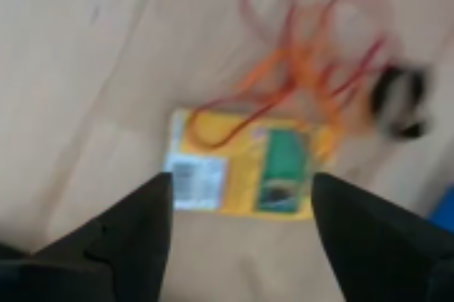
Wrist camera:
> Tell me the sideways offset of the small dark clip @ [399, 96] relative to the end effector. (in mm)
right by 119mm
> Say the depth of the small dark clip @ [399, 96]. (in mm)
about 245mm
